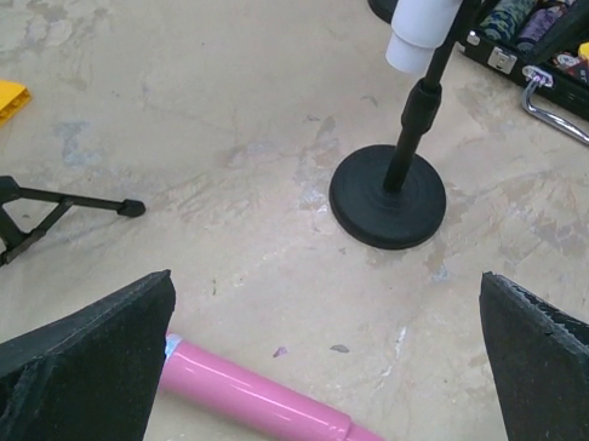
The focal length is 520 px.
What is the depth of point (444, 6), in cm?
26.5
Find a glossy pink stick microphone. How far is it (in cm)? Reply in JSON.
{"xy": [201, 376], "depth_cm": 35.2}
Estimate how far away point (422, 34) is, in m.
0.276
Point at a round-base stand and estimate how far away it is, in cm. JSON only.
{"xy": [390, 221], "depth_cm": 46.8}
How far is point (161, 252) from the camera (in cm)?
43.3
